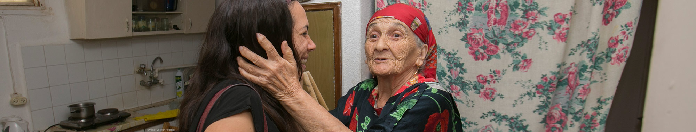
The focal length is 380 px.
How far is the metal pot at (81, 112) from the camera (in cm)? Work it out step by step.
Opposite edges: (68, 107), (96, 103)
Real span ≈ 20.4 cm
Span in pixels = √((96 − 68)² + (107 − 103)²) = 28 px
Distance from the camera = focal length × real span ÷ span in pixels = 380 × 20.4 ÷ 28 = 276.9 cm
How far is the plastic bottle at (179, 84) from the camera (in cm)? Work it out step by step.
Opposite edges: (178, 69), (180, 98)
Real span ≈ 28.8 cm
Span in pixels = √((180 − 178)² + (98 − 69)²) = 29 px
Distance from the camera = focal length × real span ÷ span in pixels = 380 × 28.8 ÷ 29 = 377.4 cm
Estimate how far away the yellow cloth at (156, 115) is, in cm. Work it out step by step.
Opposite edges: (132, 119), (179, 111)
Real span ≈ 39.8 cm
Span in pixels = √((179 − 132)² + (119 − 111)²) = 48 px
Distance from the camera = focal length × real span ÷ span in pixels = 380 × 39.8 ÷ 48 = 315.1 cm
